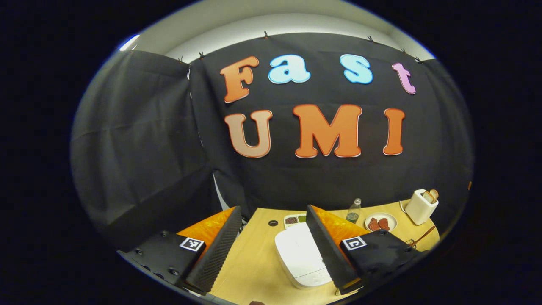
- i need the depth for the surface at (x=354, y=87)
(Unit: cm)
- 51.3 centimeters
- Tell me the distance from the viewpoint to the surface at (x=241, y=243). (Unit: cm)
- 50.6 centimeters
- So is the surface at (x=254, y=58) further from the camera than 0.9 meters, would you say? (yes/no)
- no
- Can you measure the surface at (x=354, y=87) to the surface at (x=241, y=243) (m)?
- 1.035 meters
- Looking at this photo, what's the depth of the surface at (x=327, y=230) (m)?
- 0.090 meters
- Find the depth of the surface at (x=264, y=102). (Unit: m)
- 0.676 meters
